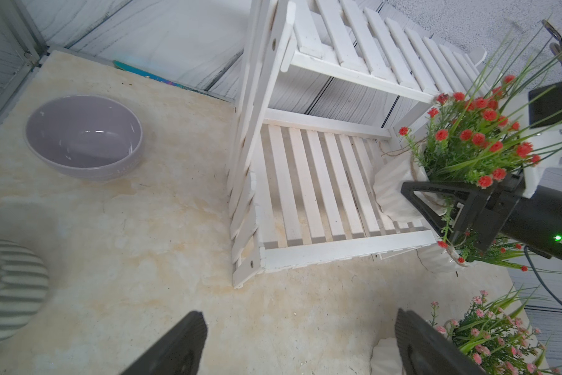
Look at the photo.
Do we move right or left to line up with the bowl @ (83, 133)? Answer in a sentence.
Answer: For the bowl, it's left.
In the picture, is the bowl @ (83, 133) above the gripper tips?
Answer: Yes.
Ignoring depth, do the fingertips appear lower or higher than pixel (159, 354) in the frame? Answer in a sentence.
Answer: In the frame, the fingertips appear higher than pixel (159, 354).
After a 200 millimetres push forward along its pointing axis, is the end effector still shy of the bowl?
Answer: yes
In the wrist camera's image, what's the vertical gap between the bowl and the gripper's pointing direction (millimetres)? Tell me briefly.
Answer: Target offset 29 millimetres up.
